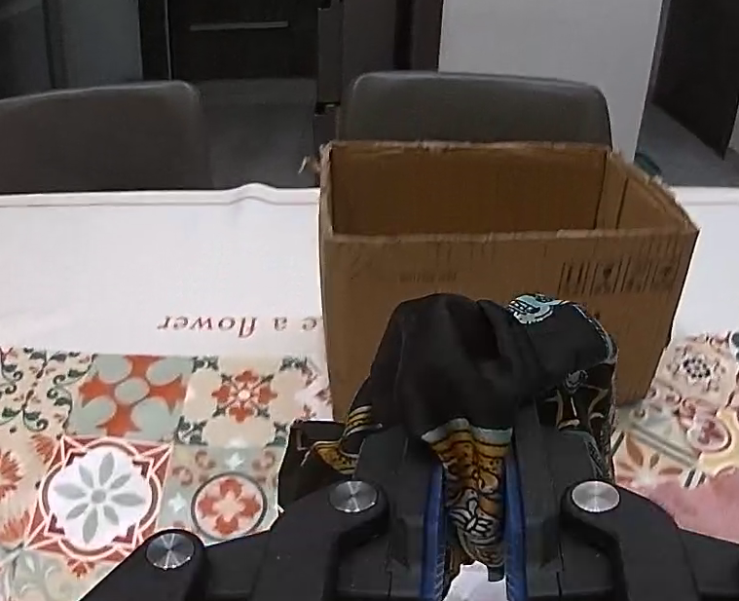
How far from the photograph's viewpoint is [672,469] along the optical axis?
36.6cm

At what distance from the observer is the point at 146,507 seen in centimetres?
35.6

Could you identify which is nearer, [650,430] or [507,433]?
[507,433]

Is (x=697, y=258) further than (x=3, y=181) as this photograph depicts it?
No

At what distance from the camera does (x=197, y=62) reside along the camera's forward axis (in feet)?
10.569

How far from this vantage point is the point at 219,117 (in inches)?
116.67

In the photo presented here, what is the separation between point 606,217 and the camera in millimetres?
459

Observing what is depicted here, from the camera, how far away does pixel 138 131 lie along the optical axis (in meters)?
0.721

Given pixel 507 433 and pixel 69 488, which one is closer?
pixel 507 433

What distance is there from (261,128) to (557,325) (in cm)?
291.4

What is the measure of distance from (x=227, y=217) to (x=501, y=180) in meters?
0.334

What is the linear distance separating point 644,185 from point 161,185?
1.929ft

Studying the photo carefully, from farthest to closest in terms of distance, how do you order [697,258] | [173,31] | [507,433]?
[173,31]
[697,258]
[507,433]

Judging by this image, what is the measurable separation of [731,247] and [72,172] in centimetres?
83.9

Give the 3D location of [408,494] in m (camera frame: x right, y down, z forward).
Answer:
(0.005, 0.029, 0.086)

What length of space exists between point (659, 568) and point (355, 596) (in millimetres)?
37

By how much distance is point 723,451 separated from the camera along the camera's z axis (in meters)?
0.372

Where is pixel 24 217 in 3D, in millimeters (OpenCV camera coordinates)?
(-438, -88, 659)

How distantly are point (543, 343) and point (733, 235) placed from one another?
25.59 inches

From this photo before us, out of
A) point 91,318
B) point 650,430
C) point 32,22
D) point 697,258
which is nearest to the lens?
point 650,430

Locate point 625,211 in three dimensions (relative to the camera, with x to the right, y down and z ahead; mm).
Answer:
(196, -66, 428)

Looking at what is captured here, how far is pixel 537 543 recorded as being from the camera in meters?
0.073

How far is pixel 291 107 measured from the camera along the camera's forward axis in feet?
10.124
